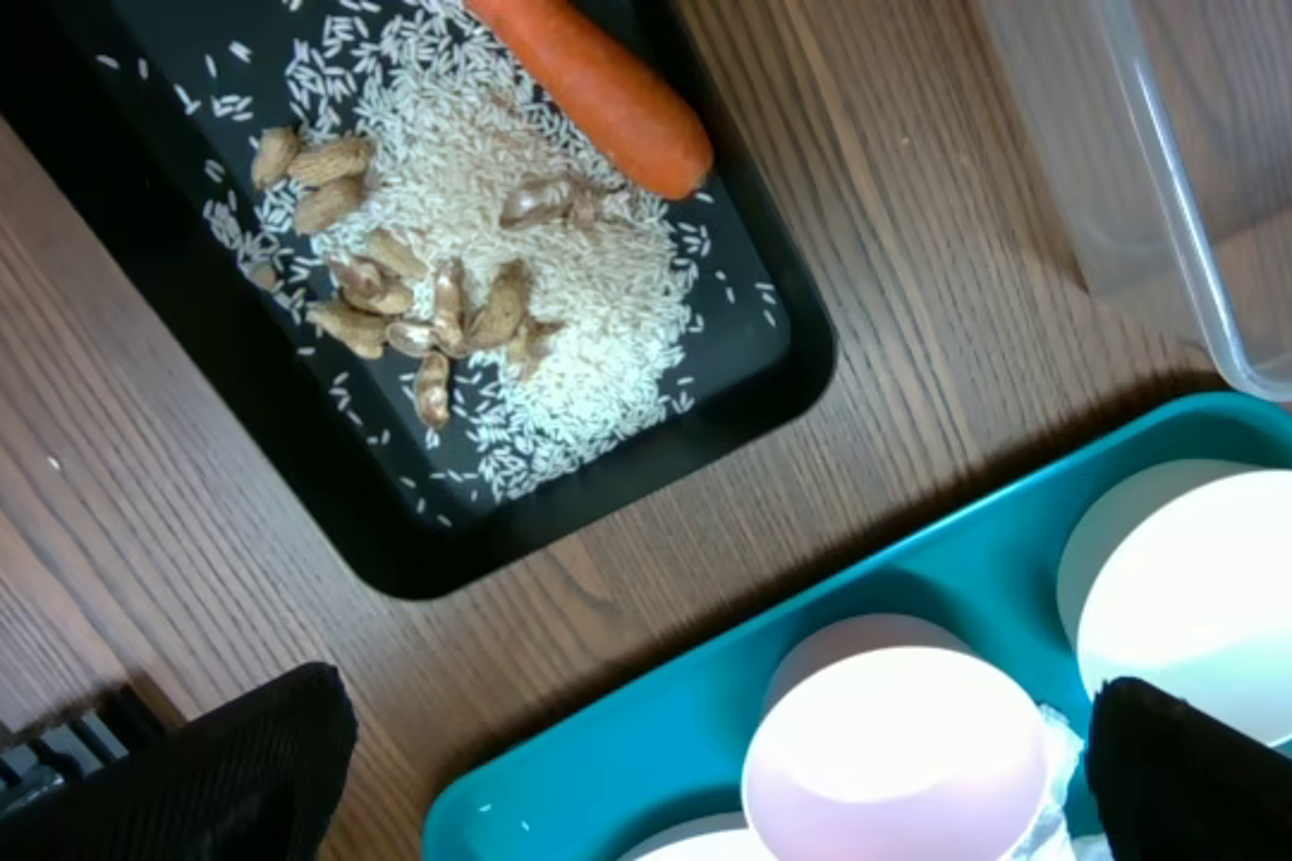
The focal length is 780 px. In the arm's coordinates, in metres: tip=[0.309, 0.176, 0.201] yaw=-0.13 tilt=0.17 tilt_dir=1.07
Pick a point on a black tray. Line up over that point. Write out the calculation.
Black tray: at (111, 135)
Where the gripper would land: (687, 360)
Offset right in the picture ≈ -0.190 m
Offset up in the picture ≈ 0.077 m
Picture right, in the arm's axes = (cos(yaw), sin(yaw)) = (cos(-0.13), sin(-0.13)) = (0.992, -0.130)
Picture up, in the arm's axes = (-sin(yaw), cos(yaw)) = (0.130, 0.992)
Move = offset right × picture right + offset up × picture up = -0.190 × (0.992, -0.130) + 0.077 × (0.130, 0.992) = (-0.178, 0.101) m
Goal = tip + move = (0.309, 0.176) + (-0.178, 0.101) = (0.131, 0.277) m
Distance to move = √((-0.178)² + 0.101²) = 0.205 m
Lined up before the move (within 0.02 m)? 0.205 ≥ 0.02, so no
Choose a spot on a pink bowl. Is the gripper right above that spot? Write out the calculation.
Pink bowl: at (898, 768)
Where the gripper would land: (687, 360)
Offset right in the picture ≈ 0.094 m
Offset up in the picture ≈ -0.183 m
Picture right, in the arm's axes = (cos(yaw), sin(yaw)) = (cos(-0.13), sin(-0.13)) = (0.992, -0.130)
Picture up, in the arm's axes = (-sin(yaw), cos(yaw)) = (0.130, 0.992)
Move = offset right × picture right + offset up × picture up = 0.094 × (0.992, -0.130) + (-0.183) × (0.130, 0.992) = (0.069, -0.194) m
Goal = tip + move = (0.309, 0.176) + (0.069, -0.194) = (0.378, -0.018) m
Distance to move = √(0.069² + (-0.194)²) = 0.206 m
Lined up (within 0.02 m)? 0.206 ≥ 0.02, so no
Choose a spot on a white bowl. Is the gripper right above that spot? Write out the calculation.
White bowl: at (1233, 570)
Where the gripper would land: (687, 360)
Offset right in the picture ≈ 0.225 m
Offset up in the picture ≈ -0.086 m
Picture right, in the arm's axes = (cos(yaw), sin(yaw)) = (cos(-0.13), sin(-0.13)) = (0.992, -0.130)
Picture up, in the arm's axes = (-sin(yaw), cos(yaw)) = (0.130, 0.992)
Move = offset right × picture right + offset up × picture up = 0.225 × (0.992, -0.130) + (-0.086) × (0.130, 0.992) = (0.212, -0.115) m
Goal = tip + move = (0.309, 0.176) + (0.212, -0.115) = (0.521, 0.061) m
Distance to move = √(0.212² + (-0.115)²) = 0.241 m
Lined up (within 0.02 m)? 0.241 ≥ 0.02, so no
